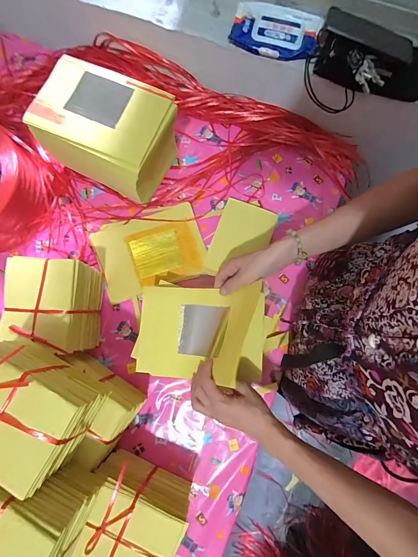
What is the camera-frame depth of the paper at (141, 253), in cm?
62.1
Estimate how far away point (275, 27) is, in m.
0.53
